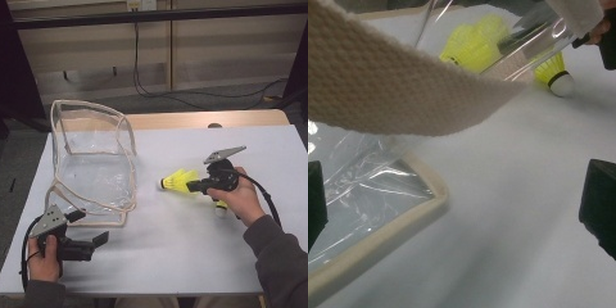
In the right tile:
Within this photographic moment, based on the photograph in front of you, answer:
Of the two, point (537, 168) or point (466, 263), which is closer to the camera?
point (466, 263)

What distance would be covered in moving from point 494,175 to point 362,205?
0.104 metres

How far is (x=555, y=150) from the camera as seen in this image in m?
0.267

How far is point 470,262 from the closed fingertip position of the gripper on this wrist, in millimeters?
73

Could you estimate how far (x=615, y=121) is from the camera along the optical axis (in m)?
0.338

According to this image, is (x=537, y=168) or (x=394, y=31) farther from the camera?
(x=394, y=31)

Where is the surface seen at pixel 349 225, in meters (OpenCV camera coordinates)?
(-0.066, 0.042, 0.156)

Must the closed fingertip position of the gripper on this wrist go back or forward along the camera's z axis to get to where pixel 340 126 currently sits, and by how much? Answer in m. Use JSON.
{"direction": "back", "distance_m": 0.055}

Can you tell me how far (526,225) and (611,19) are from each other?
280 mm

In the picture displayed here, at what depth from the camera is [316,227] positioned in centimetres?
7.9

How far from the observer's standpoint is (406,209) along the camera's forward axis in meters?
0.172

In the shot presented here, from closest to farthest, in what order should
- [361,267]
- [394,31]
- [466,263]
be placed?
[361,267] → [466,263] → [394,31]

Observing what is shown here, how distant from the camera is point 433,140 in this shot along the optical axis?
0.237 m

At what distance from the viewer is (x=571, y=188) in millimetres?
233

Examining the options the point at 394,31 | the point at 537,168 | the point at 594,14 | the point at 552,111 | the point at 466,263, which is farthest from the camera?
the point at 394,31

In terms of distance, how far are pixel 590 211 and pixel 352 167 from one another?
0.148 metres

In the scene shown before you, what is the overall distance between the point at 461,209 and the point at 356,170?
3.02 inches

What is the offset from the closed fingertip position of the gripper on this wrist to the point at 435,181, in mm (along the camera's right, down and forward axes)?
(-13, 12, 84)

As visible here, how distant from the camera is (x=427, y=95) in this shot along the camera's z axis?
0.063 meters

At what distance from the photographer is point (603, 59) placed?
368 mm

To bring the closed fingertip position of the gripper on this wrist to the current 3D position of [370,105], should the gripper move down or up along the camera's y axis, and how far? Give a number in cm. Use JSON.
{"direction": "up", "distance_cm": 1.8}

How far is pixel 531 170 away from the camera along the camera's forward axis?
23.8 centimetres

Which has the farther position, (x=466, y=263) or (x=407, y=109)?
(x=466, y=263)

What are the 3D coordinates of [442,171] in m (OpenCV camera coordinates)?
(-0.016, 0.013, 0.212)

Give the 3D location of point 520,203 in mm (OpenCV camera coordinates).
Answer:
(41, 35, 206)

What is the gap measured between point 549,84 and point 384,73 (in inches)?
12.99

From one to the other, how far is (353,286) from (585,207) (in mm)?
113
